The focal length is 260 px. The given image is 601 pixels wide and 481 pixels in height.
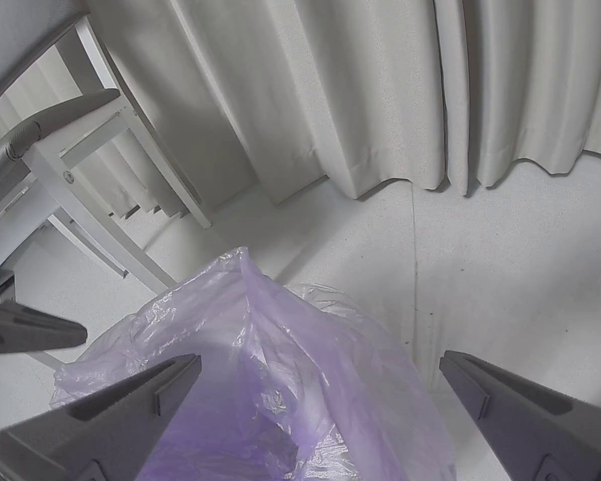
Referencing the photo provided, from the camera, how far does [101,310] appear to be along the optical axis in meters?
0.67

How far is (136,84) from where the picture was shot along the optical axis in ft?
1.60

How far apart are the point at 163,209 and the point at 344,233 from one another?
58.9 cm

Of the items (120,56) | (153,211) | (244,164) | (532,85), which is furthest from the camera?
(153,211)

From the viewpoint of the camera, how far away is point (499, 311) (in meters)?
0.33

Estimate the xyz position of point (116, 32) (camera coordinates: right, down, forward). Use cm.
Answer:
(-41.3, -44.4, 39.9)

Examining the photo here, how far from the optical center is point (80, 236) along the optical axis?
60.8cm

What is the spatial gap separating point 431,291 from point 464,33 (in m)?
0.40

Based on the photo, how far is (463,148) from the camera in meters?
0.39

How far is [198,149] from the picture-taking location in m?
0.65

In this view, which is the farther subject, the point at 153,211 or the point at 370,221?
the point at 153,211

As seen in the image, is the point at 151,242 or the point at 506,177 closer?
the point at 506,177

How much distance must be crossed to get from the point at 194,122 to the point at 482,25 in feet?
2.09

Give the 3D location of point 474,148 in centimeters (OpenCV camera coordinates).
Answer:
(33.0, -17.4, 41.6)

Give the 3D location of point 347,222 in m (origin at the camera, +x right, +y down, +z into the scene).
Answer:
(0.103, -0.040, 0.562)

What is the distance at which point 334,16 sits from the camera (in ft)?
1.10

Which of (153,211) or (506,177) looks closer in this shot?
(506,177)

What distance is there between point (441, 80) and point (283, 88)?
0.32 metres

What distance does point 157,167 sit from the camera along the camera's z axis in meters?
0.57

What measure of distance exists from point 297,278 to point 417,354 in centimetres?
26.0

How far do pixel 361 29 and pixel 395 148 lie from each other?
0.24m

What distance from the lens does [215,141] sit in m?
0.65

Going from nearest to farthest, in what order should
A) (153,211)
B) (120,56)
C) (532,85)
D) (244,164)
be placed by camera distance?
(532,85) < (120,56) < (244,164) < (153,211)
